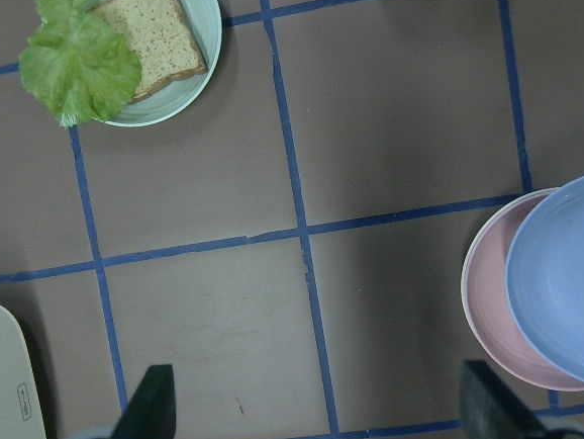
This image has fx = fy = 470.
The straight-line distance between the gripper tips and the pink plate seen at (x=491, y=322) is 0.41 m.
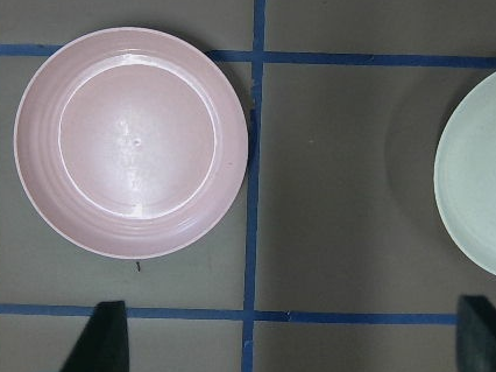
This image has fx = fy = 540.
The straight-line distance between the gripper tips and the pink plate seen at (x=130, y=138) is 0.35 m.
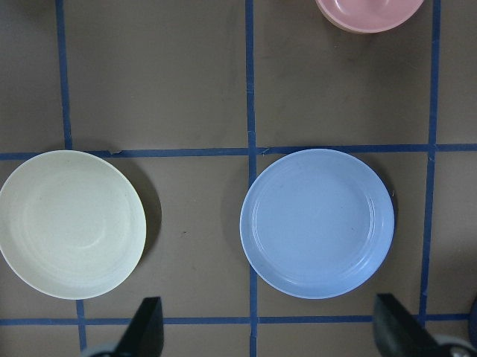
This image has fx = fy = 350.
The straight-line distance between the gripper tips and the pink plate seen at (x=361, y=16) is 0.40 m.
